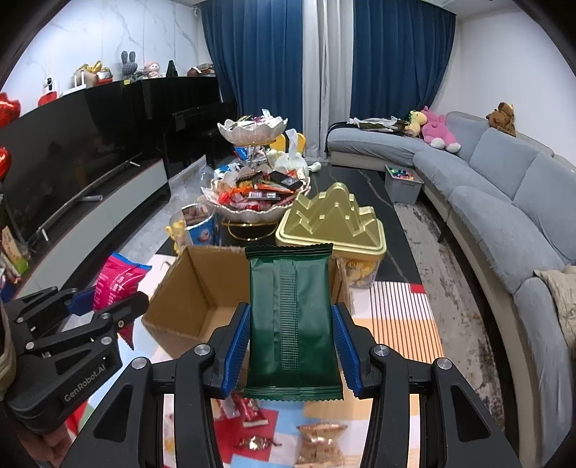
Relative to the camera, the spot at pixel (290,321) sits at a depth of 4.5 inches.
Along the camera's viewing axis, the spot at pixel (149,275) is 18.5 inches out.
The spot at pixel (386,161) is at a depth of 65.6 inches.
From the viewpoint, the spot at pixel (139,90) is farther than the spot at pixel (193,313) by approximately 29.6 inches.
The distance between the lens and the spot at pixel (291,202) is 20.4 inches.
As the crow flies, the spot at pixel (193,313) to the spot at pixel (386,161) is 73.0 inches.
